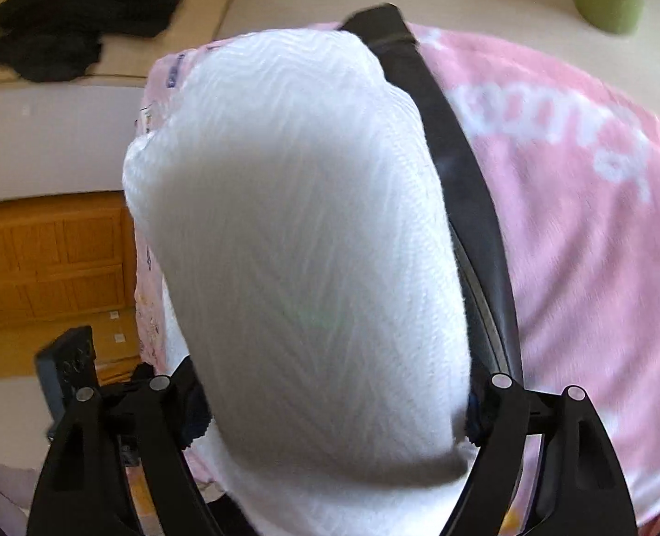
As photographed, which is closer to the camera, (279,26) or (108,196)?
(279,26)

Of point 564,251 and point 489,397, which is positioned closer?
point 489,397

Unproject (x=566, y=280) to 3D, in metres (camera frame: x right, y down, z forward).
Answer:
(0.147, 0.010, 0.134)

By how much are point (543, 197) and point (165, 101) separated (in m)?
1.01

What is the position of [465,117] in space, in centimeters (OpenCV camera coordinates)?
(9.4, -10.2, 16.2)

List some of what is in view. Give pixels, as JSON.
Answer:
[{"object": "pink blanket", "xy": [584, 194]}, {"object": "black band", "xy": [450, 157]}, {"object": "orange wooden cabinet", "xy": [46, 260]}, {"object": "garment", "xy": [301, 249]}]

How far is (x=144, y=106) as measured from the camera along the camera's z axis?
97.4 cm

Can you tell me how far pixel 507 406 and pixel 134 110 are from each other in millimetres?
2332

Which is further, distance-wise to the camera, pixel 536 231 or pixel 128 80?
pixel 128 80

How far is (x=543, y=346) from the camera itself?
0.482 feet

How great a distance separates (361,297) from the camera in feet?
0.21

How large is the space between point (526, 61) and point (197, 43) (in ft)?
7.50

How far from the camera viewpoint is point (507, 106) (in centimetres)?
14.4

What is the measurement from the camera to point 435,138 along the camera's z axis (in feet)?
0.51

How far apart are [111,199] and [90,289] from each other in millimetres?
813

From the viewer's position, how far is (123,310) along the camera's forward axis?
6.838 feet

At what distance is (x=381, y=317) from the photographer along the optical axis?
0.211 feet

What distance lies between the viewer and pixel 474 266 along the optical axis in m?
0.14
